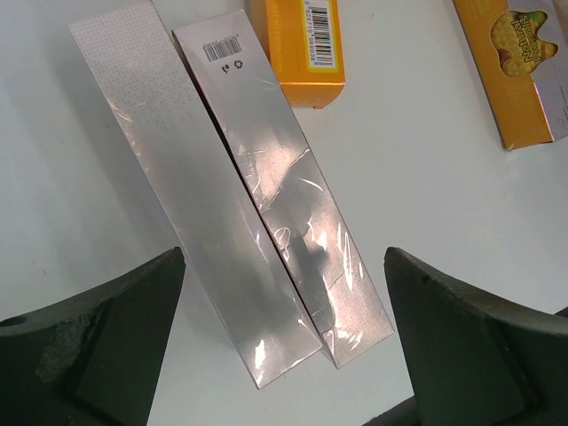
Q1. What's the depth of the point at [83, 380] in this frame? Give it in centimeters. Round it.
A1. Roughly 8 cm

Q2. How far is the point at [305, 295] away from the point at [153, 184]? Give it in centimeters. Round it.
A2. Roughly 9 cm

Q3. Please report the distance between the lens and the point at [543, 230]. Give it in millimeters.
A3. Roughly 307 mm

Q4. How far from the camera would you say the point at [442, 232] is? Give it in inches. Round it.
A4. Roughly 11 in

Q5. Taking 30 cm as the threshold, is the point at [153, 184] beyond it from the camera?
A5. No

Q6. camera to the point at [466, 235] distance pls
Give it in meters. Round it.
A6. Roughly 0.28 m

